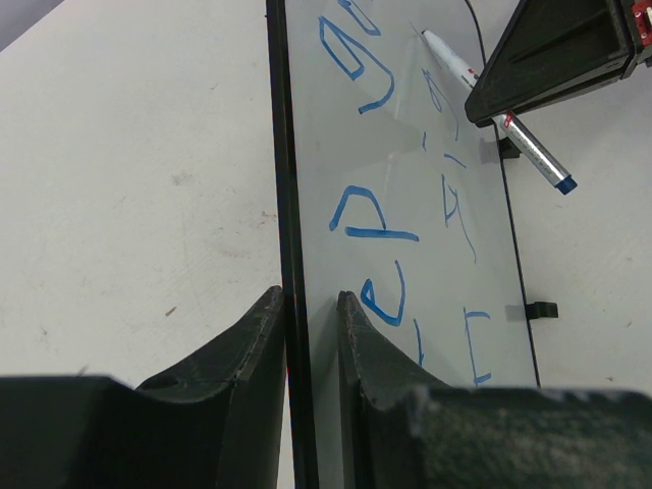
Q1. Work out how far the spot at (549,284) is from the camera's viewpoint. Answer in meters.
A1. Its depth is about 0.387 meters.

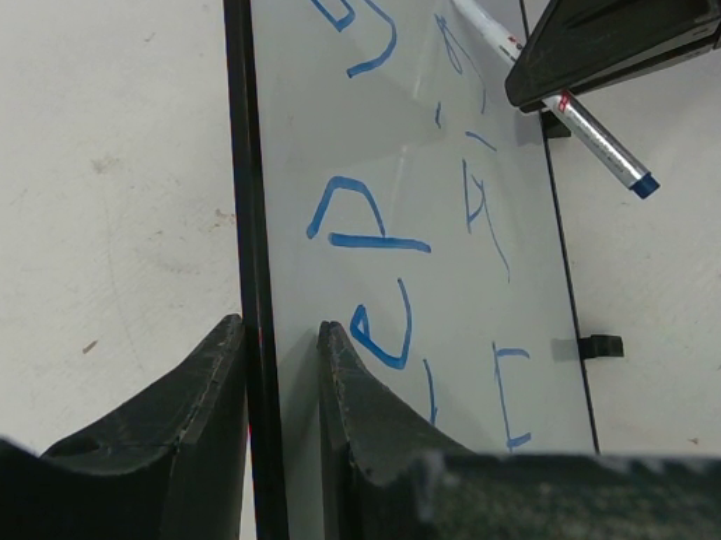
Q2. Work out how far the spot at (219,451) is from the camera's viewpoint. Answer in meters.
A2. Its depth is about 0.070 meters.

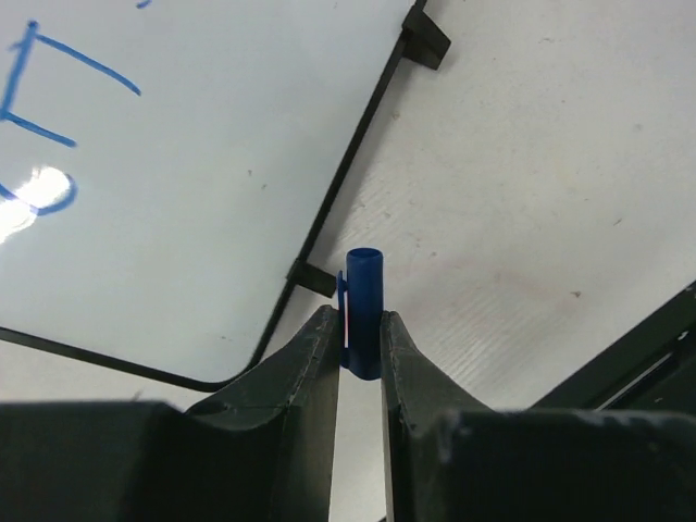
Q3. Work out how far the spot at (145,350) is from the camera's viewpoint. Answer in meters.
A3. Its depth is about 0.245 meters.

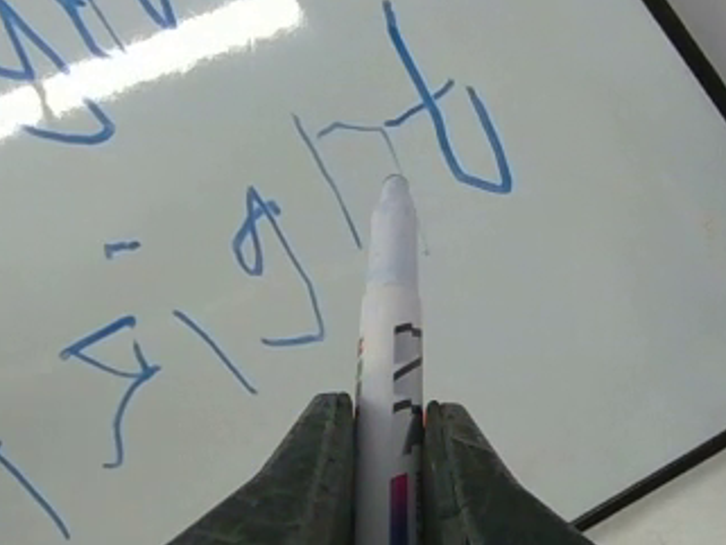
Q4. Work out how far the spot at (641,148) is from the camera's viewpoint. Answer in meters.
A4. Its depth is about 0.303 meters.

